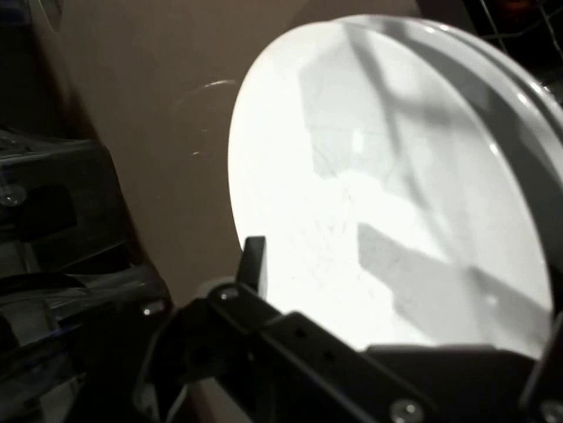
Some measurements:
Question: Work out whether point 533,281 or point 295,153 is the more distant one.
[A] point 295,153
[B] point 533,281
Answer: A

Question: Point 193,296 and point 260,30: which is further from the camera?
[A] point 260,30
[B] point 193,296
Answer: B

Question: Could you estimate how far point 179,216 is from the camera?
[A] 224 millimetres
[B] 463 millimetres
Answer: B

